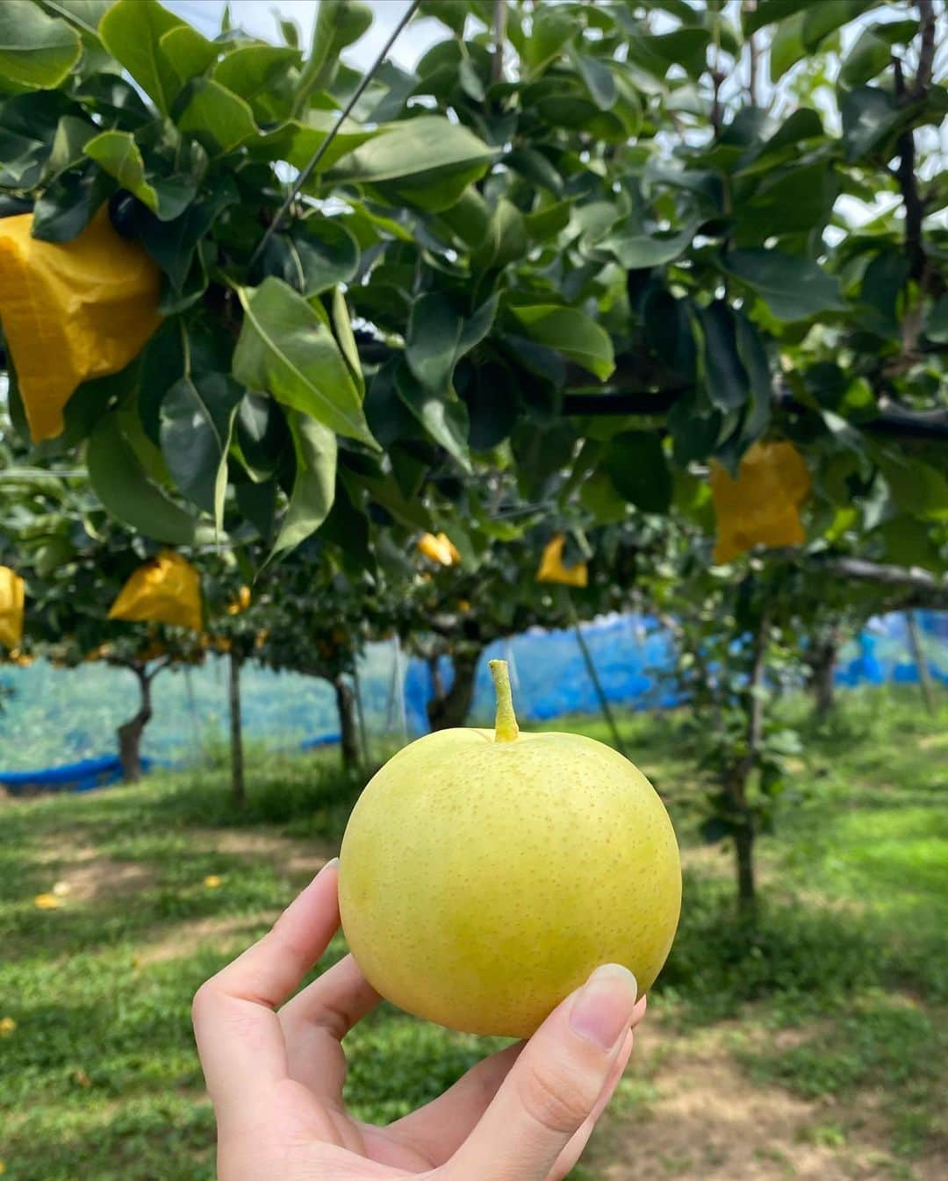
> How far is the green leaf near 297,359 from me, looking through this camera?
Approximately 73.8 cm
